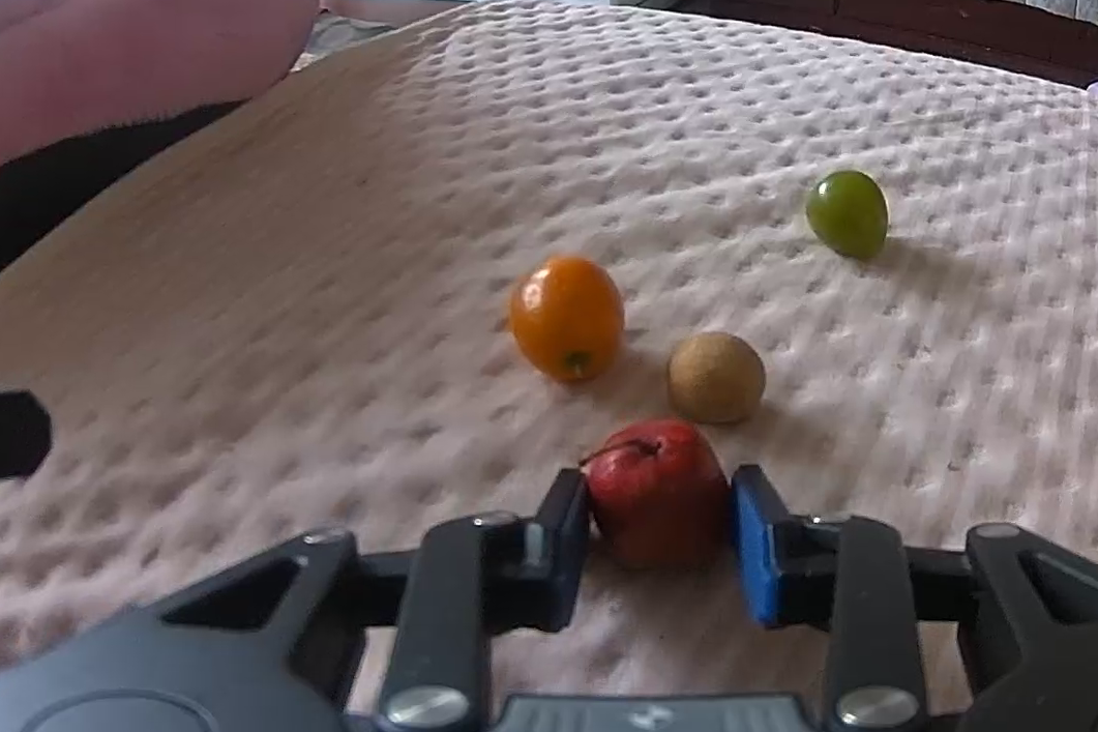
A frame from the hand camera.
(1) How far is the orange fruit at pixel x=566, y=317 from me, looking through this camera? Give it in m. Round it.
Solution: 0.20 meters.
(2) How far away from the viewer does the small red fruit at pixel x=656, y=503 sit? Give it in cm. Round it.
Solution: The camera is 13 centimeters from the small red fruit at pixel x=656, y=503.
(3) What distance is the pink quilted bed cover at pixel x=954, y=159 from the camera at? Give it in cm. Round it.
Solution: Approximately 30 centimeters.
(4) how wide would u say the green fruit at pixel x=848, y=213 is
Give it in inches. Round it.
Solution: I'd say 1 inch.
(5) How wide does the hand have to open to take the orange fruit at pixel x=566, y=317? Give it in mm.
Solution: That'd be about 31 millimeters.
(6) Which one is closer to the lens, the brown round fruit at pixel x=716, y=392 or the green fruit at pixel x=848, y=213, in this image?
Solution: Pretty sure it's the brown round fruit.
